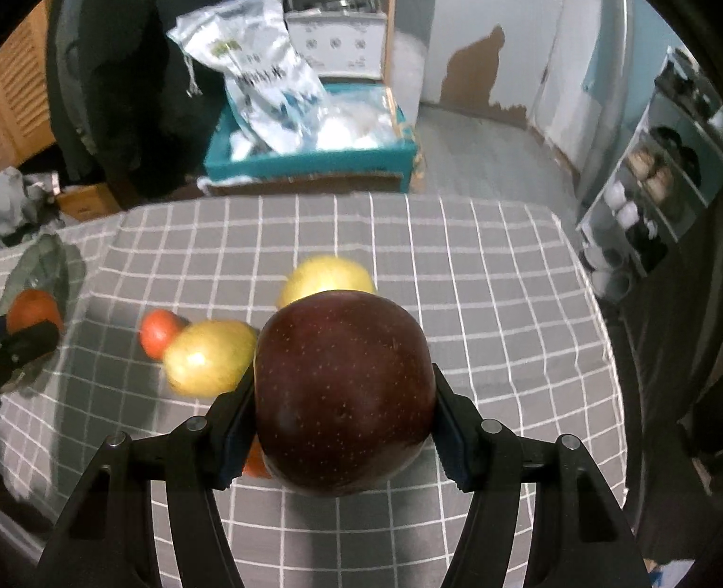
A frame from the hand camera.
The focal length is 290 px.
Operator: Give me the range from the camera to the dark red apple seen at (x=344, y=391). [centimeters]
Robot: 7.5 cm
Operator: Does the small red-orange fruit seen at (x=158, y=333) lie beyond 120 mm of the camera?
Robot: yep
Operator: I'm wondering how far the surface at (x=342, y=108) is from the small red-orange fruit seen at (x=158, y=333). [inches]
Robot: 16.8 in
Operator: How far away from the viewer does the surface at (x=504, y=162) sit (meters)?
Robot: 1.093 m
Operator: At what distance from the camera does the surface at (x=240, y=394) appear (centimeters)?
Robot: 8.6 cm
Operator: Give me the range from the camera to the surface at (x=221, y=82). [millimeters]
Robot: 415 mm
